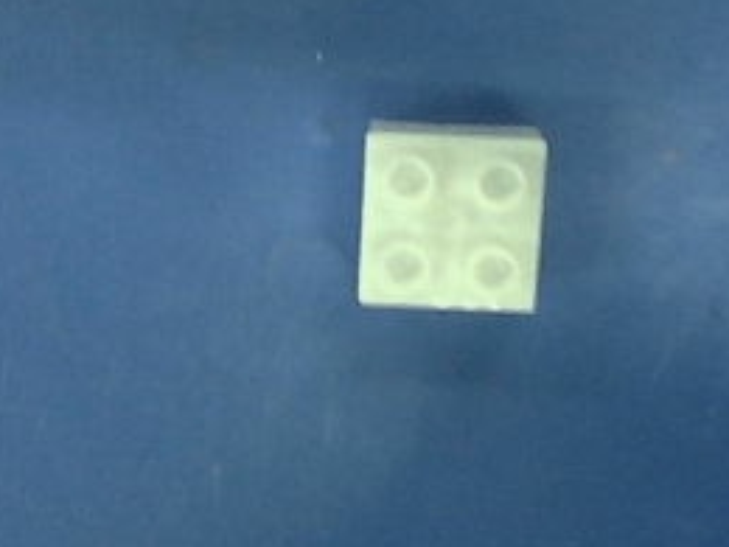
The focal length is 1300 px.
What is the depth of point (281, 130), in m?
0.256
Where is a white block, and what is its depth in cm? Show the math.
Pixel: (450, 197)
Edge pixels: (448, 310), (457, 128)
Apparent span = sqrt((457 - 448)**2 + (310 - 128)**2) = 182 px
Actual span ~ 3.5 cm
Depth = focal length * actual span / apparent span = 1300 * 3.5 / 182 = 25.0 cm
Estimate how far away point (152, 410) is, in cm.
26.6
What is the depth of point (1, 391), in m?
0.265
